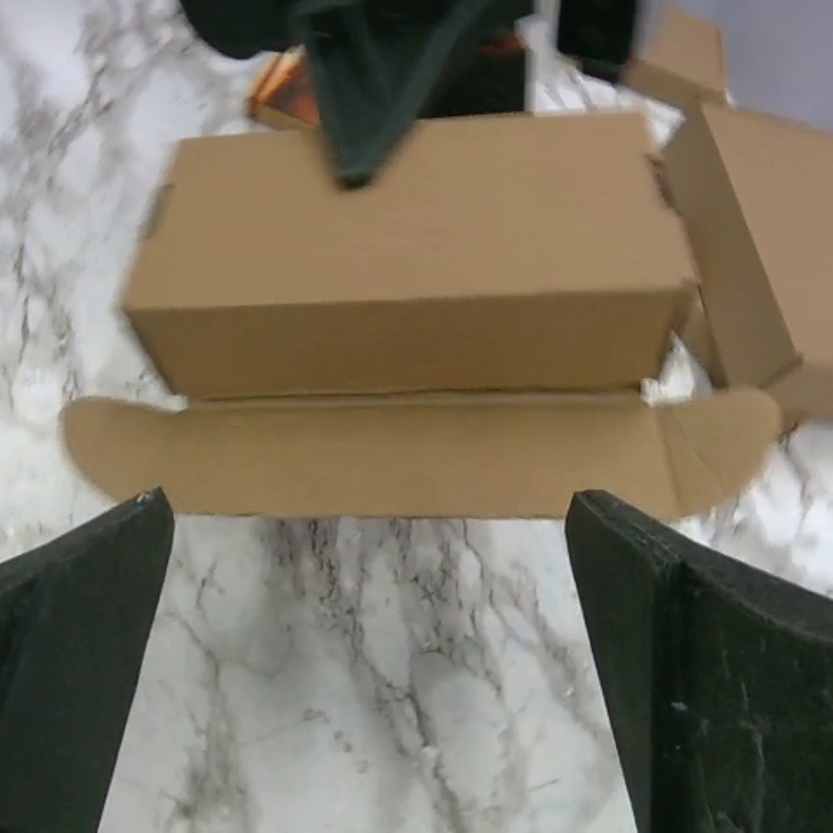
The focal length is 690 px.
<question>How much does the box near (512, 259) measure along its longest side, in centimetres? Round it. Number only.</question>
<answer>18</answer>
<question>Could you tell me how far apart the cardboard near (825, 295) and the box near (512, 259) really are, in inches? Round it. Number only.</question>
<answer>15</answer>
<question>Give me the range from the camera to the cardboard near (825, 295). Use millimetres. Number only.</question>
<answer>486</answer>
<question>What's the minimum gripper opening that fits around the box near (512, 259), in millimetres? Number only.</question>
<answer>90</answer>
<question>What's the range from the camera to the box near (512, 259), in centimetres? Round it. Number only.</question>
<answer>21</answer>
